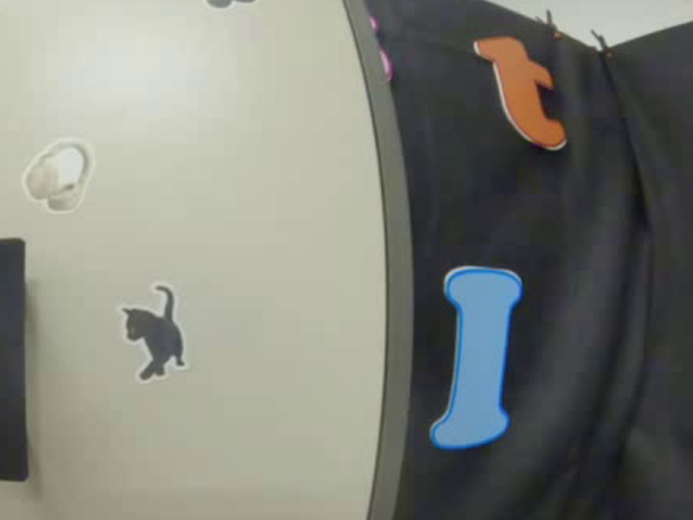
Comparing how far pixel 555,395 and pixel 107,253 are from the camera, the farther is pixel 555,395.
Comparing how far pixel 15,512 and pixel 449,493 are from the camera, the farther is pixel 449,493.
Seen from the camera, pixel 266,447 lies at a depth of 10.3 in.
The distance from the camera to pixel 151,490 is 9.3 in.
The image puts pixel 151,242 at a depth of 10.3 in.
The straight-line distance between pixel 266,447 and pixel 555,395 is 26.1 in.
